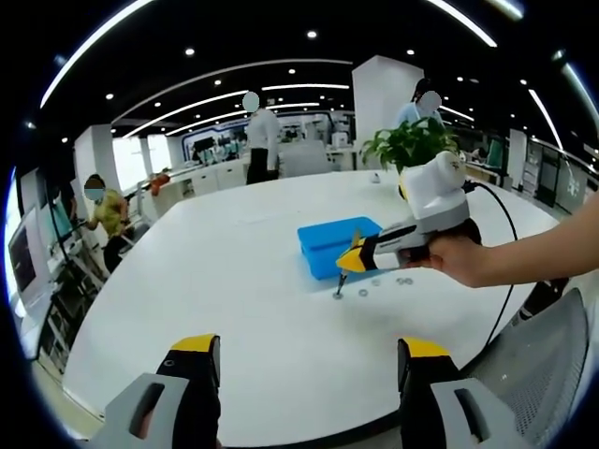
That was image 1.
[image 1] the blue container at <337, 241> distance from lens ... 449 mm
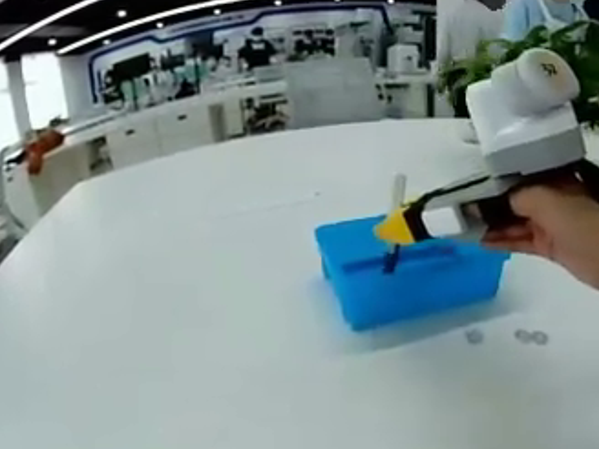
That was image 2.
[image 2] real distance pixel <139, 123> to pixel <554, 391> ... 2685 mm
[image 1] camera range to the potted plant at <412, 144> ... 537 mm
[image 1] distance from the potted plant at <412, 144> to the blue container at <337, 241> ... 433 mm
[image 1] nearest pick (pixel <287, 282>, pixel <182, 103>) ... Pixel <287, 282>
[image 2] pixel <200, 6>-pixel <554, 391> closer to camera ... Pixel <554, 391>
